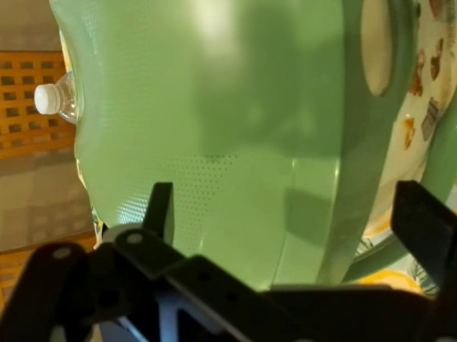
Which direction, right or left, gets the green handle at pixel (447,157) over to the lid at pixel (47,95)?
left
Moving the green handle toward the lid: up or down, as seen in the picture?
up
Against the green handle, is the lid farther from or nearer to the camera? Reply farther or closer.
farther
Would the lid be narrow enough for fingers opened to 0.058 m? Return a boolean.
true
